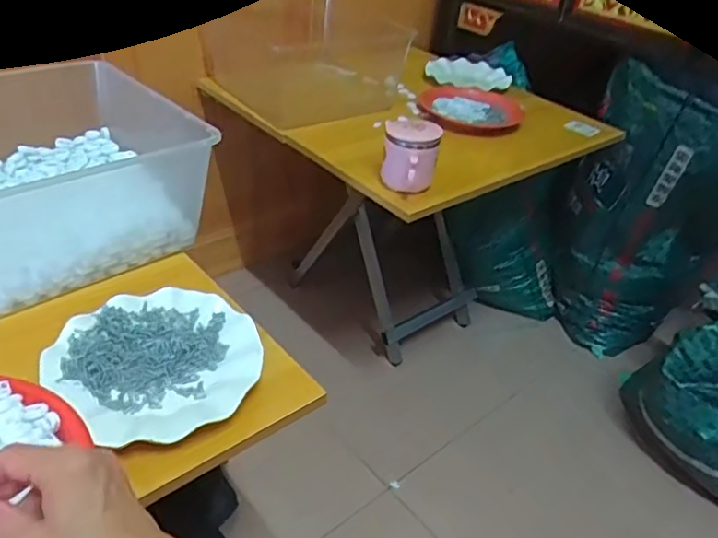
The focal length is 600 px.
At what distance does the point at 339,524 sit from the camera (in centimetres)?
92.3

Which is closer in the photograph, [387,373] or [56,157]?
[56,157]

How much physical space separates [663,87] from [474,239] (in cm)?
46.2

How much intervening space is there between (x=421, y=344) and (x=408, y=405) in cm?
13.1

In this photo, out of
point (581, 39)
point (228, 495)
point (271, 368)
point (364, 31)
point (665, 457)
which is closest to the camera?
point (271, 368)

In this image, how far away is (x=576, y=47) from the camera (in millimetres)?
1343

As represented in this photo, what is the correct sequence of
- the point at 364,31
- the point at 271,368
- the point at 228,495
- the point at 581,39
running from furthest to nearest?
the point at 581,39 → the point at 364,31 → the point at 228,495 → the point at 271,368

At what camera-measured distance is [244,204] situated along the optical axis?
1362 millimetres

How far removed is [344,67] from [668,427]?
89.0cm

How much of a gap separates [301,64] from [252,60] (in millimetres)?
96

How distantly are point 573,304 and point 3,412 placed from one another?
45.71 inches

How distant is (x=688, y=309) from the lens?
3.678ft

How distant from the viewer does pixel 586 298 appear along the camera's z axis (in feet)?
4.332

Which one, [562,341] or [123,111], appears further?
[562,341]

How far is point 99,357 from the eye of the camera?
526mm

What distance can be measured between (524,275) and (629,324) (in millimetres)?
235

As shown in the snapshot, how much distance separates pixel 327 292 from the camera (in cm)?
131.8

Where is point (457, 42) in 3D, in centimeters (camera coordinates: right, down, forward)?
(23.2, -53.3, 142.2)

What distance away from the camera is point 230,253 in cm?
141.4

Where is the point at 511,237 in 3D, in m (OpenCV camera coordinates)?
(0.338, -0.071, 1.342)

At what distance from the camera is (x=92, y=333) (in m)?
0.543

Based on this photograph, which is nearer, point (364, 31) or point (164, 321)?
point (164, 321)

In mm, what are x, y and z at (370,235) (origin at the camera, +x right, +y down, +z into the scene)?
(23, -65, 1174)
